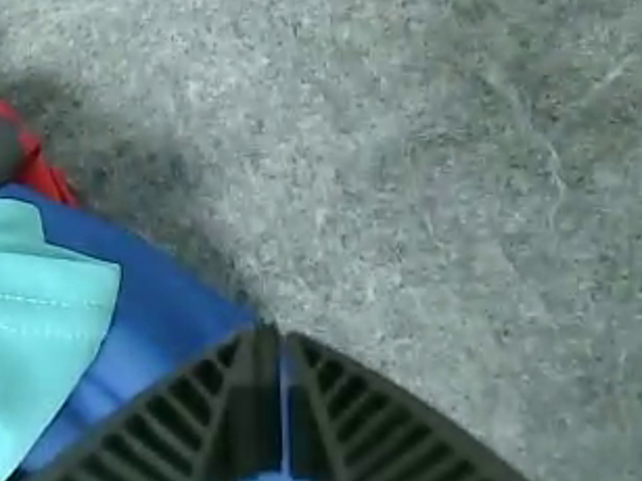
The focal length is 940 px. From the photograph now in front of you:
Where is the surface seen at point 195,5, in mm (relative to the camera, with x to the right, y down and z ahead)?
(-40, -74, 295)

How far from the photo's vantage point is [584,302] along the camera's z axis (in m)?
0.266

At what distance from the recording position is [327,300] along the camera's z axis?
0.918 feet

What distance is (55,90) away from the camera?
0.302 m

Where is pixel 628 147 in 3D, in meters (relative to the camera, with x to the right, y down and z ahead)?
(0.087, -0.027, 0.267)

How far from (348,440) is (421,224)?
17.1cm

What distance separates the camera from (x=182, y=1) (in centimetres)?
29.6

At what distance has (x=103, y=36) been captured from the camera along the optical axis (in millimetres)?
300

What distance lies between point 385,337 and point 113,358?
0.085 metres

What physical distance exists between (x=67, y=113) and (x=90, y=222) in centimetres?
6.3

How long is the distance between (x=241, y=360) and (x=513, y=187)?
0.165m

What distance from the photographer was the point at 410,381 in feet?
0.896

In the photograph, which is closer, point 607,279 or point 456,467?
point 456,467

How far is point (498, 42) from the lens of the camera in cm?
27.6

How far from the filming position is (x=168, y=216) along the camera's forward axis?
29.1 cm

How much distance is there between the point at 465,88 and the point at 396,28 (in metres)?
0.028

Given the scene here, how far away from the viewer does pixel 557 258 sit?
10.56 inches

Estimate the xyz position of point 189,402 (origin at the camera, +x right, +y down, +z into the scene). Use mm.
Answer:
(-16, 20, 119)

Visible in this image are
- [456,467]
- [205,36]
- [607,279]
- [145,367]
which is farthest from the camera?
[205,36]

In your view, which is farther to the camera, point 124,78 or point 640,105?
point 124,78

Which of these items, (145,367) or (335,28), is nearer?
(145,367)

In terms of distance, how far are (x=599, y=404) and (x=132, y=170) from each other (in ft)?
0.507

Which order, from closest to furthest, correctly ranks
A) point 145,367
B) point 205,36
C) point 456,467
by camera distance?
point 456,467, point 145,367, point 205,36
